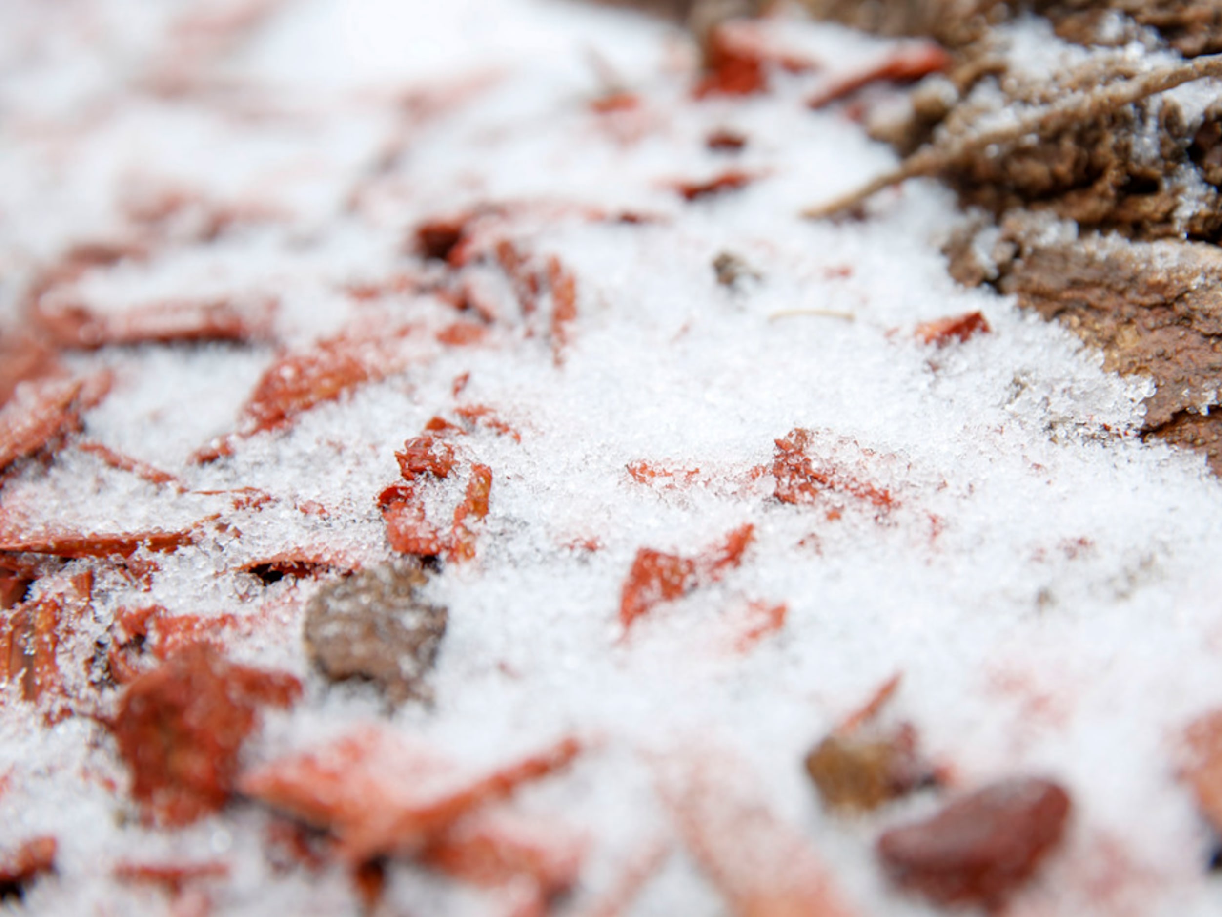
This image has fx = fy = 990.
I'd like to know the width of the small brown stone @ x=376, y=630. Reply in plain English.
Measured across, the small brown stone @ x=376, y=630 comes to 0.7 inches.
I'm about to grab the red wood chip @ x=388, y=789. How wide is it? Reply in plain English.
The red wood chip @ x=388, y=789 is approximately 0.5 inches in width.
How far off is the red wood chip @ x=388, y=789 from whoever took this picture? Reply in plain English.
In this image, the depth of the red wood chip @ x=388, y=789 is roughly 4.3 inches.
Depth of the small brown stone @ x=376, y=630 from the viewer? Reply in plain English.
The picture puts the small brown stone @ x=376, y=630 at a depth of 5.0 inches.
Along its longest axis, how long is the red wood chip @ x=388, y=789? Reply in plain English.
The physical length of the red wood chip @ x=388, y=789 comes to roughly 1.5 inches.
